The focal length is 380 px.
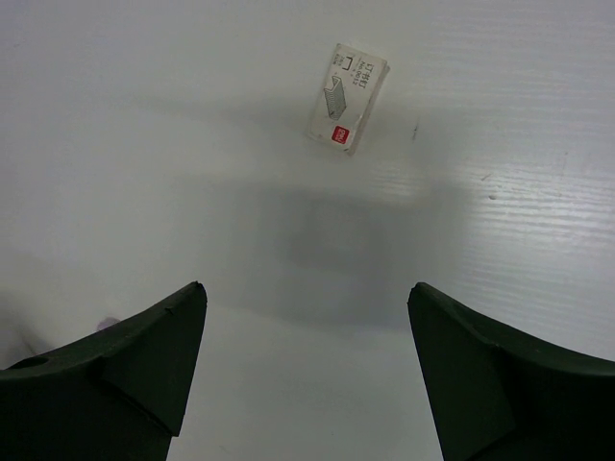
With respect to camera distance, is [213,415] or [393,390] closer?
[393,390]

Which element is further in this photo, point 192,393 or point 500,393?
point 192,393

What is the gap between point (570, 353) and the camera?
7.8 centimetres

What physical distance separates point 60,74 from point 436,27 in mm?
271

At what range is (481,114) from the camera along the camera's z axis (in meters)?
0.208

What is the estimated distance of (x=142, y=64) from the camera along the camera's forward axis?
262mm

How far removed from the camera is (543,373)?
6.4 centimetres

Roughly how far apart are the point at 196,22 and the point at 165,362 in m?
0.228

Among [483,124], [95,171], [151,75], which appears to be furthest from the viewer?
[95,171]

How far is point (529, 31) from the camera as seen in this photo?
0.196 meters

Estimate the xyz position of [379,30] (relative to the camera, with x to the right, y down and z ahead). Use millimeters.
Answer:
(37, -118, 216)

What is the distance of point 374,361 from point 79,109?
282mm

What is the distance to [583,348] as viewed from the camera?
0.209 meters

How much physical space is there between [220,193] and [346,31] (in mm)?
129

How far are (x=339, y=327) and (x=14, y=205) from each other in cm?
29.0

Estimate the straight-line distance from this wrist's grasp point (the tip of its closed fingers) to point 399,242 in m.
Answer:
0.099

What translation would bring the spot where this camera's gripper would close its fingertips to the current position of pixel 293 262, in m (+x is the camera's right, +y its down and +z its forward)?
(-0.011, -0.003, 0.102)

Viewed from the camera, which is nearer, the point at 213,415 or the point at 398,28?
the point at 398,28

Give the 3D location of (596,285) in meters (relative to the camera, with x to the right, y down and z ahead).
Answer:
(0.153, 0.027, 0.203)

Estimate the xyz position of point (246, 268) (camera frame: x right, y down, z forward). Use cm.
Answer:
(-4.7, 2.3, 26.1)

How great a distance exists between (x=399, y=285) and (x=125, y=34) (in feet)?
0.836

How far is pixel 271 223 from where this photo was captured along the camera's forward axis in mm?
251

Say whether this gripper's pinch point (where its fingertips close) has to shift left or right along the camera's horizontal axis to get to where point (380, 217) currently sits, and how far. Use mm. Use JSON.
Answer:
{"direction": "right", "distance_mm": 43}

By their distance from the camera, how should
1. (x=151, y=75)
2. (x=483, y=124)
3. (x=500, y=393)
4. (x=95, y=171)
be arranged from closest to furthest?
1. (x=500, y=393)
2. (x=483, y=124)
3. (x=151, y=75)
4. (x=95, y=171)

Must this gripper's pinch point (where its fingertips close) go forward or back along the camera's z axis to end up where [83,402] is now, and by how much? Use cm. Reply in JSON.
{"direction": "back", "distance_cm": 8.1}

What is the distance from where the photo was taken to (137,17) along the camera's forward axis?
0.258 metres

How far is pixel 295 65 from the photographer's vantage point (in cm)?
23.2
